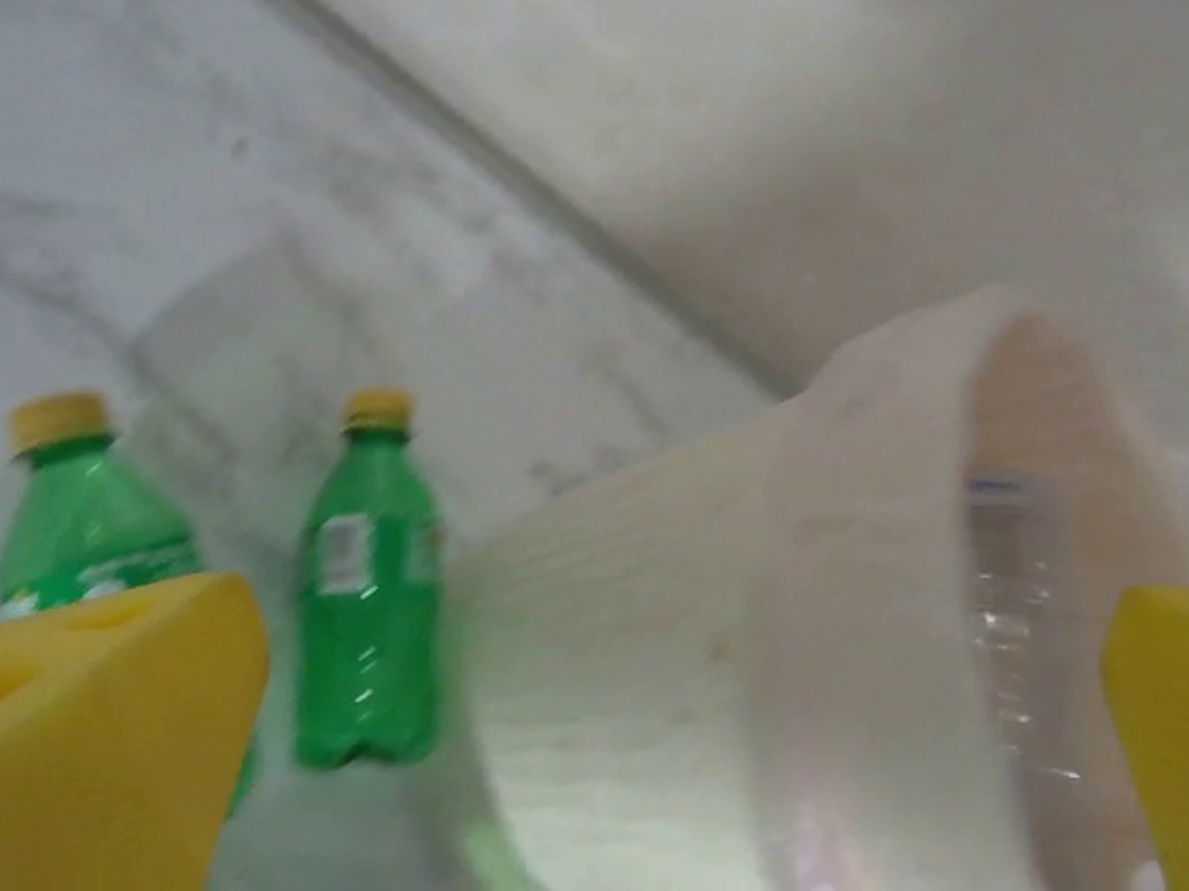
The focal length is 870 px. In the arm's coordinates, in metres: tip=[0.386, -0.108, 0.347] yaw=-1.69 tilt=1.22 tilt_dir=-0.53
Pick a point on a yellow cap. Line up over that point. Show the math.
Yellow cap: at (72, 414)
Spot straight below the gripper: left of the image
Offset right in the image ≈ -0.014 m (measured in the arm's xy plane; from this camera angle, the point appears right of the landing spot)
Offset up in the image ≈ 0.110 m
Image right, in the arm's axes = (cos(yaw), sin(yaw)) = (cos(-1.69), sin(-1.69)) = (-0.119, -0.993)
Image up, in the arm's axes = (-sin(yaw), cos(yaw)) = (0.993, -0.119)
Move = offset right × image right + offset up × image up = -0.014 × (-0.119, -0.993) + 0.110 × (0.993, -0.119) = (0.111, 0.001) m
New position = tip + move = (0.386, -0.108) + (0.111, 0.001) = (0.497, -0.107) m
Length of the move = √(0.111² + 0.001²) = 0.111 m
Lined up before moving (within 0.02 m)? 0.111 ≥ 0.02, so no
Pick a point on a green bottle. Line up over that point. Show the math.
Green bottle: at (370, 601)
Spot straight below the gripper: left of the image
Offset right in the image ≈ 0.107 m
Offset up in the image ≈ 0.066 m
Image right, in the arm's axes = (cos(yaw), sin(yaw)) = (cos(-1.69), sin(-1.69)) = (-0.119, -0.993)
Image up, in the arm's axes = (-sin(yaw), cos(yaw)) = (0.993, -0.119)
Move = offset right × image right + offset up × image up = 0.107 × (-0.119, -0.993) + 0.066 × (0.993, -0.119) = (0.053, -0.114) m
New position = tip + move = (0.386, -0.108) + (0.053, -0.114) = (0.439, -0.222) m
Length of the move = √(0.053² + (-0.114)²) = 0.126 m
Lined up before moving (within 0.02 m)? 0.126 ≥ 0.02, so no
